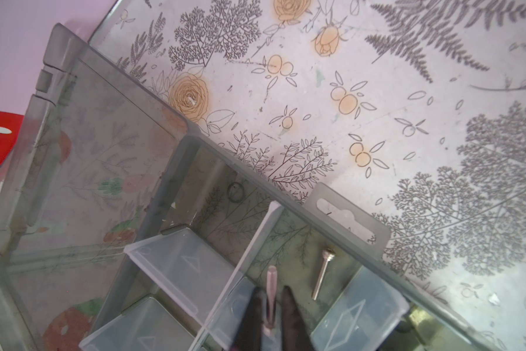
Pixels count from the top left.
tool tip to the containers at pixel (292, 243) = 2.0 inches
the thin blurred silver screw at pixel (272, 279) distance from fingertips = 0.2 inches
